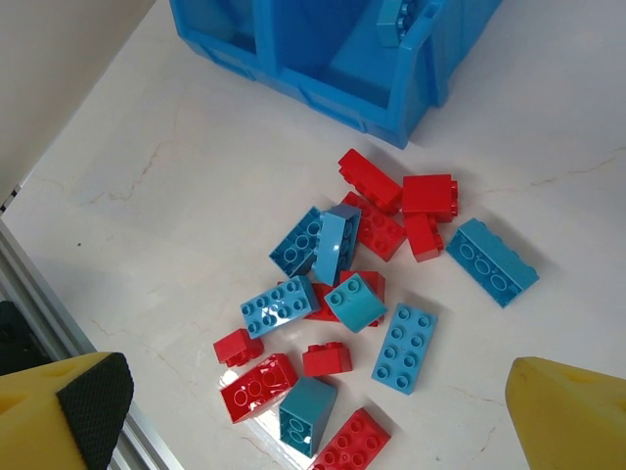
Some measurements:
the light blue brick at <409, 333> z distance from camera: 300 mm
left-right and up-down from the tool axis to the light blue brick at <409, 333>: right 74 mm, then down 131 mm
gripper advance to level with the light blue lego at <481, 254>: 188 mm
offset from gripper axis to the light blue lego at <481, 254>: right 127 mm, then down 73 mm
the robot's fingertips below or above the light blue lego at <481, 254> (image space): below
